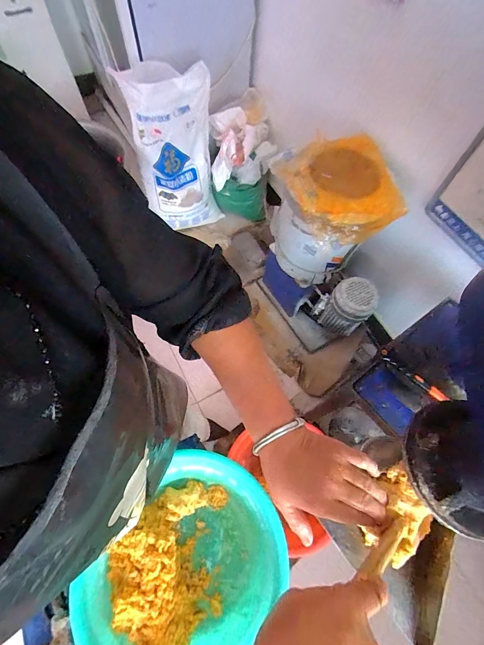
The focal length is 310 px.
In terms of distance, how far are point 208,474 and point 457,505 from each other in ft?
1.96

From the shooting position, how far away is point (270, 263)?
160.9 centimetres

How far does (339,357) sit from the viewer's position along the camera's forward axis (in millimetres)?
1434

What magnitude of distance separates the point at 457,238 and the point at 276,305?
780 millimetres

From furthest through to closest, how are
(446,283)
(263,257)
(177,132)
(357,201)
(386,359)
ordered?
(263,257) → (177,132) → (446,283) → (357,201) → (386,359)

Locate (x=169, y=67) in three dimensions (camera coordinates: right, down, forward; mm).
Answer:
(-277, -976, 1186)

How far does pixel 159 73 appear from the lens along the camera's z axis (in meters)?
1.20

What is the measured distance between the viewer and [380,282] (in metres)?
1.30

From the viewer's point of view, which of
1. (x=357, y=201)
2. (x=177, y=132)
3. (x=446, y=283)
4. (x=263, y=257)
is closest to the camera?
(x=357, y=201)

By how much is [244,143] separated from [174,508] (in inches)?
57.87

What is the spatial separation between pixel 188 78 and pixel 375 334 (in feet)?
4.30

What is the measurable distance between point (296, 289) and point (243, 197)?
1.974 ft

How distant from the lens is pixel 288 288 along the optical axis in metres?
1.48

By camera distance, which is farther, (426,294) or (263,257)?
(263,257)

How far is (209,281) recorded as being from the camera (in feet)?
1.18

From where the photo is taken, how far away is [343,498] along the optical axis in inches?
12.86

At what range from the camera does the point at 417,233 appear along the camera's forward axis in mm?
1027

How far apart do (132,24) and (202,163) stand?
51.6cm

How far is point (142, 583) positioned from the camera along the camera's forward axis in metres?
0.66

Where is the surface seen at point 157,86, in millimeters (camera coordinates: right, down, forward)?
(-311, -869, 1137)

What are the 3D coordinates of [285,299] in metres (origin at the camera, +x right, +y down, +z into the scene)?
(0.213, -0.113, 1.510)

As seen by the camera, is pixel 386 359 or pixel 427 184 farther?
pixel 427 184
